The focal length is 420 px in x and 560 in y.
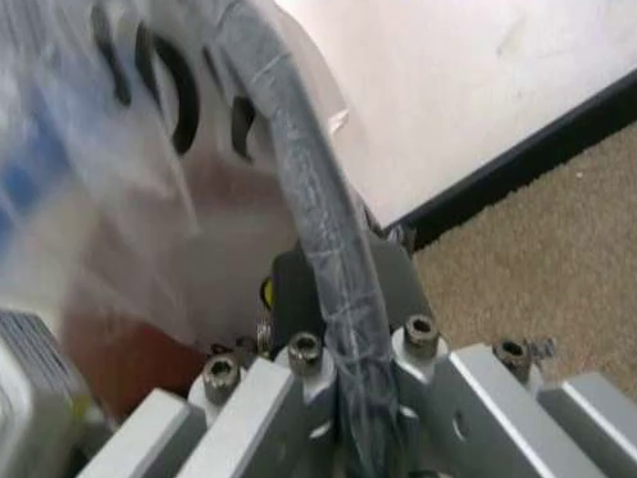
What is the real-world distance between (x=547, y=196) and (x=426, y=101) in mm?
184

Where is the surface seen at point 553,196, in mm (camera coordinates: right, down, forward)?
(274, -37, 509)

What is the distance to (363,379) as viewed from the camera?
0.297 feet

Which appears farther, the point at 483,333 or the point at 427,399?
the point at 483,333

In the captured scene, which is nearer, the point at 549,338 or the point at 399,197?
the point at 549,338

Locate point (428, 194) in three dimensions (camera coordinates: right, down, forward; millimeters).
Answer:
(132, -41, 517)

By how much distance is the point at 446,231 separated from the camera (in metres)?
0.544

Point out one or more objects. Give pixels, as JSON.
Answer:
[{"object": "bag", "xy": [69, 180]}]

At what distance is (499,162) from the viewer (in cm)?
50.9

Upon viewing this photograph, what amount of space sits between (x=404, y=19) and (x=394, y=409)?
0.360 metres

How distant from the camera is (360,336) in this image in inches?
3.60

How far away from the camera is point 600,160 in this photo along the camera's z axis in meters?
0.505

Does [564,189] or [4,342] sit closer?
[4,342]

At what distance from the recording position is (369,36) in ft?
1.306

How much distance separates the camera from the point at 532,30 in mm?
432

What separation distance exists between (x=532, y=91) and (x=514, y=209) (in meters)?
0.107

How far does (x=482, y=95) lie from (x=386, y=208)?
0.139 meters

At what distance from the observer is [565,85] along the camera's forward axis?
0.476m
